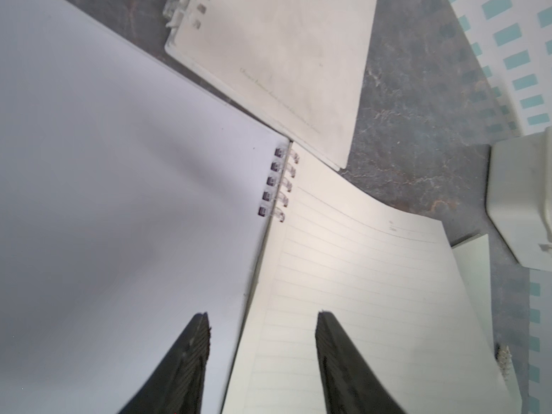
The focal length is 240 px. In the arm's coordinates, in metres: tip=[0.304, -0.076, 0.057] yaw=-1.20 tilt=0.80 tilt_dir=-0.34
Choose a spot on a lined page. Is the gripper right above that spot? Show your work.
Lined page: at (358, 259)
Where the gripper would land: (212, 298)
Gap right in the picture ≈ 0.132 m
Gap up in the picture ≈ 0.010 m
Picture right, in the arm's axes = (cos(yaw), sin(yaw)) = (cos(-1.20), sin(-1.20)) = (0.362, -0.932)
Picture up, in the arm's axes = (-sin(yaw), cos(yaw)) = (0.932, 0.362)
Move = gap right × picture right + gap up × picture up = 0.132 × (0.362, -0.932) + 0.010 × (0.932, 0.362) = (0.057, -0.119) m
New position = tip + move = (0.304, -0.076) + (0.057, -0.119) = (0.361, -0.195) m
Length of the move = √(0.057² + (-0.119)²) = 0.132 m
Lined up (within 0.02 m)? 0.132 ≥ 0.02, so no
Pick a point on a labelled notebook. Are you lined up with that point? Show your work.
Labelled notebook: at (275, 45)
Where the gripper would land: (212, 298)
Gap right in the picture ≈ 0.040 m
Gap up in the picture ≈ 0.154 m
Picture right, in the arm's axes = (cos(yaw), sin(yaw)) = (cos(-1.20), sin(-1.20)) = (0.362, -0.932)
Picture up, in the arm's axes = (-sin(yaw), cos(yaw)) = (0.932, 0.362)
Move = gap right × picture right + gap up × picture up = 0.040 × (0.362, -0.932) + 0.154 × (0.932, 0.362) = (0.158, 0.018) m
New position = tip + move = (0.304, -0.076) + (0.158, 0.018) = (0.462, -0.058) m
Length of the move = √(0.158² + 0.018²) = 0.159 m
Lined up (within 0.02 m)? 0.159 ≥ 0.02, so no
